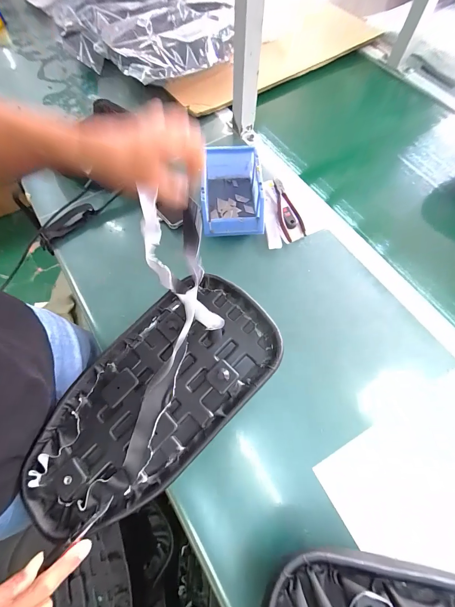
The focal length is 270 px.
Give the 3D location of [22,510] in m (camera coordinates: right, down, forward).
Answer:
(-0.259, 0.261, 0.344)

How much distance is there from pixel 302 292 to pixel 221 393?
0.865 feet

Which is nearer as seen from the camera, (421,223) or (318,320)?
(318,320)

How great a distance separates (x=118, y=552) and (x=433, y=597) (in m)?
0.63

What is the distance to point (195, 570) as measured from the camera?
0.69 metres

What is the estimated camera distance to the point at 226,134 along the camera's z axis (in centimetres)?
72.8

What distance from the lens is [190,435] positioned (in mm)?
356

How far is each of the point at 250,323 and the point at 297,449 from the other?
0.23m

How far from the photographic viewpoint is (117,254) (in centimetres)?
58.6

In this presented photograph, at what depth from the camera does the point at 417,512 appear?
0.37m

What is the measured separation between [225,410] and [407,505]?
28.1 cm

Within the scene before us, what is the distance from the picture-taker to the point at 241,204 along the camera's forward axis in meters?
0.61

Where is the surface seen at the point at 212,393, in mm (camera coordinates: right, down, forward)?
(-21, 121, 370)

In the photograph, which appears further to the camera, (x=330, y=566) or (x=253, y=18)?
(x=253, y=18)

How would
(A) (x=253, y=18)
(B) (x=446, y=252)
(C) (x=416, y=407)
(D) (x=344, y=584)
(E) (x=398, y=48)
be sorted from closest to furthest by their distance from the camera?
(D) (x=344, y=584)
(C) (x=416, y=407)
(A) (x=253, y=18)
(B) (x=446, y=252)
(E) (x=398, y=48)

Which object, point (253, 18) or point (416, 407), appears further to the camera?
point (253, 18)

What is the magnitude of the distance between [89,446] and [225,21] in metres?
1.15

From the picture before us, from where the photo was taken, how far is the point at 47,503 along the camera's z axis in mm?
337

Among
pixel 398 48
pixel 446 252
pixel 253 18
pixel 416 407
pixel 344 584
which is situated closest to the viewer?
pixel 344 584

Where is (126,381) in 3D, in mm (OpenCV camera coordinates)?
(-137, 106, 370)

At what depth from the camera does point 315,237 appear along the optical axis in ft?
1.86

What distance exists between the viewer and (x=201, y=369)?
37.7cm

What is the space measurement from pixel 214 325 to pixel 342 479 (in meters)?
0.28
